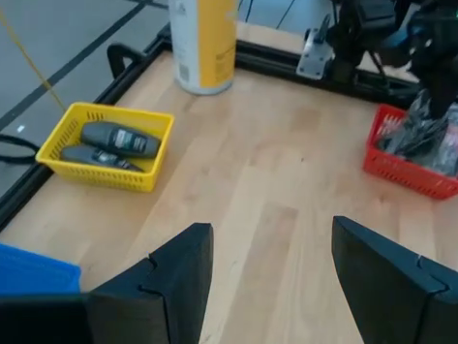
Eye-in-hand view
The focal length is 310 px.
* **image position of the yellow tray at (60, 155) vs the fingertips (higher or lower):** higher
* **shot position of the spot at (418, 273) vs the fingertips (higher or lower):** lower
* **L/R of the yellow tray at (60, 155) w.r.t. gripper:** left
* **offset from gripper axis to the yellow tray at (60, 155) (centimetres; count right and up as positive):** (-25.4, -6.5)
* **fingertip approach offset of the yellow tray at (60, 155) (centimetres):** 30.2
